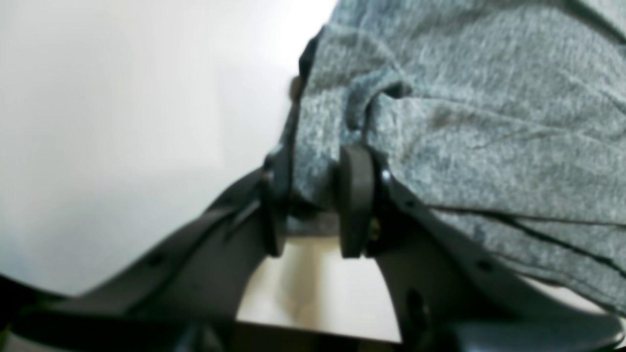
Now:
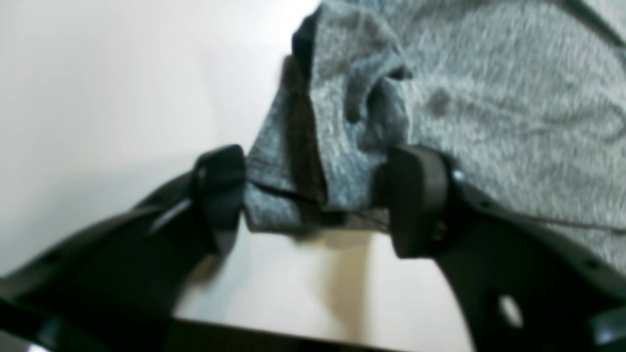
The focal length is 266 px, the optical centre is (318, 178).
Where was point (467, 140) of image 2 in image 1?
[466, 147]
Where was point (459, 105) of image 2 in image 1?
[460, 115]
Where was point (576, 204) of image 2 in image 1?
[579, 202]
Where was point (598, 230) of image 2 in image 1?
[602, 226]
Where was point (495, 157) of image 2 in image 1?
[494, 162]
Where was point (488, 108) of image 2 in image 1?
[488, 115]
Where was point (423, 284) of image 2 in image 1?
hidden
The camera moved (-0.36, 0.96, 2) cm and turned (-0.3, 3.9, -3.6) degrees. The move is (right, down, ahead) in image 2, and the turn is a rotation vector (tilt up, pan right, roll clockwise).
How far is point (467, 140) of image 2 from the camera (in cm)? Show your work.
Match in image 1: (466, 147)
Lens distortion: small
Corrected for the turn = (466, 147) rotated by (0.3, -3.9, 3.6) degrees = (445, 155)
Shift in x = 445 − 467 = -22 px
Pixels from centre = 445 − 318 = 127 px
Depth = (focal length × move right − pixels from centre × move ahead) ÷ shift = (266 × (-0.36) − 127 × 2) ÷ (-22) = (-95.76 − 254) ÷ (-22) = -349.76 ÷ (-22) = 15.9 cm
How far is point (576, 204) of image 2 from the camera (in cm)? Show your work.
Match in image 1: (579, 202)
Lens distortion: small
Corrected for the turn = (579, 202) rotated by (0.3, -3.9, 3.6) degrees = (544, 214)
Shift in x = 544 − 576 = -32 px
Pixels from centre = 544 − 318 = 226 px
Depth = (focal length × move right − pixels from centre × move ahead) ÷ shift = (266 × (-0.36) − 226 × 2) ÷ (-32) = (-95.76 − 452) ÷ (-32) = -547.76 ÷ (-32) = 17.1 cm
